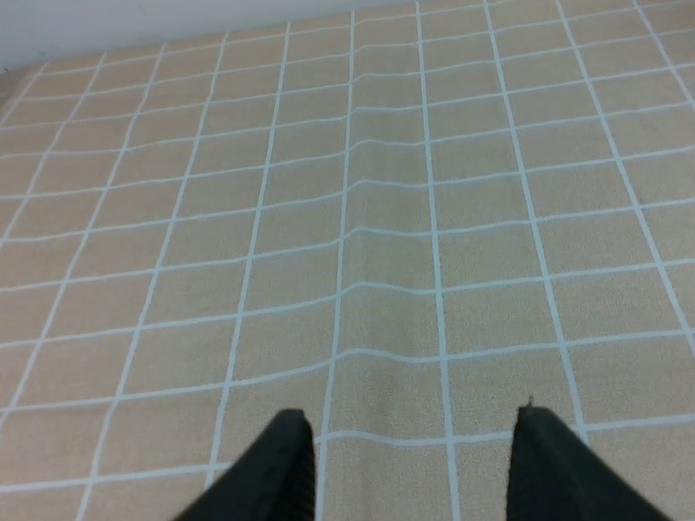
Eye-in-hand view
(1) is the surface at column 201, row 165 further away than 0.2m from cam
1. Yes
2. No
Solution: 1
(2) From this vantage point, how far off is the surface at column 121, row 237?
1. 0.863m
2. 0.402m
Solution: 2
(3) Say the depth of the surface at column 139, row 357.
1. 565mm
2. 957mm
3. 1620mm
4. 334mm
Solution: 4
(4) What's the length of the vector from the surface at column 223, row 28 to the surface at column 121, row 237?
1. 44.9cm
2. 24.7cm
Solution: 2
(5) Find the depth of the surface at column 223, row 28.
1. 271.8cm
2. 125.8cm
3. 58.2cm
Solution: 3
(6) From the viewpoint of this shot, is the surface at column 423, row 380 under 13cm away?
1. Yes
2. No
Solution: 2
